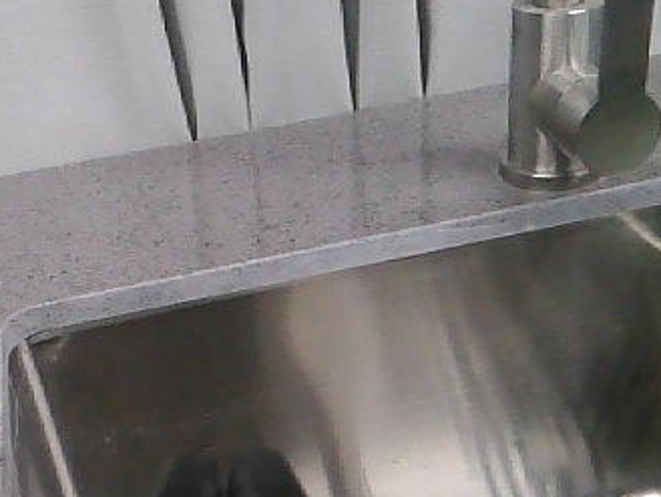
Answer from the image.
distance from camera to the stainless sink at column 209, row 375 (cm)	48.9
straight-line distance point column 382, row 184 to point column 525, row 477 (cm)	19.0
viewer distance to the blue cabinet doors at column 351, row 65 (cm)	Not in view
point column 187, row 467 camera depth (cm)	10.7
